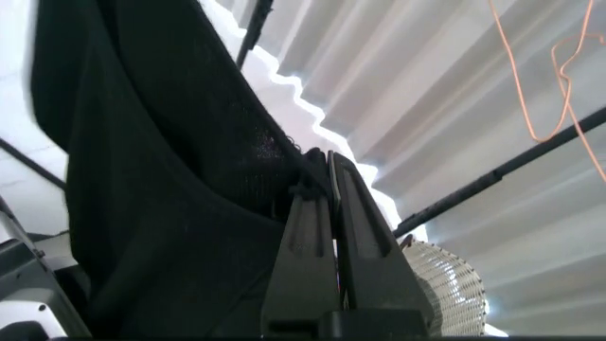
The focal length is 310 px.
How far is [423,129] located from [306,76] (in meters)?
0.648

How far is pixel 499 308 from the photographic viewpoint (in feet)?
4.325

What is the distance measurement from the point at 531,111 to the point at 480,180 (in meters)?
0.522

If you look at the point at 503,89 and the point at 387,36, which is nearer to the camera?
the point at 503,89

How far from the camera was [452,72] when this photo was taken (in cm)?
109.9

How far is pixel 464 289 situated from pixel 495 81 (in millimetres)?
682

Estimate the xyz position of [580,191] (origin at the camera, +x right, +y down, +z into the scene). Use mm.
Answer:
(902, 69, 971)

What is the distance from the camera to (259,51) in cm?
166.9

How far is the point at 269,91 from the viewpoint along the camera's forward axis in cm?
157.3

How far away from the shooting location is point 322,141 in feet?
5.054

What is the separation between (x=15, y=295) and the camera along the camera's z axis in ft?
1.328

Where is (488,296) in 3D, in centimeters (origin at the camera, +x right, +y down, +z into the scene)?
(81.5, 54.9, 131.4)

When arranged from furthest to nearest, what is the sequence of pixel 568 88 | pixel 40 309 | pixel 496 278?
pixel 496 278
pixel 568 88
pixel 40 309

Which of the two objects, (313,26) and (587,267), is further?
(313,26)

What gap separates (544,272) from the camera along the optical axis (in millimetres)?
1125

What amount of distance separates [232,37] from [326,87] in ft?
1.939

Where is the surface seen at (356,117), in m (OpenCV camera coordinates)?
(0.266, -0.249, 1.456)

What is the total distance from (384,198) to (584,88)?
817 millimetres

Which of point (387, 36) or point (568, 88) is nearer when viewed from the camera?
point (568, 88)

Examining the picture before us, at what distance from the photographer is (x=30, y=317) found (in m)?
0.393

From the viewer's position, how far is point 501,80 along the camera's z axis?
1005mm

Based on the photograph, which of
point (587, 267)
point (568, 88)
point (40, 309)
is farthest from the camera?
point (587, 267)

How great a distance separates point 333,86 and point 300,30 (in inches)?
11.97
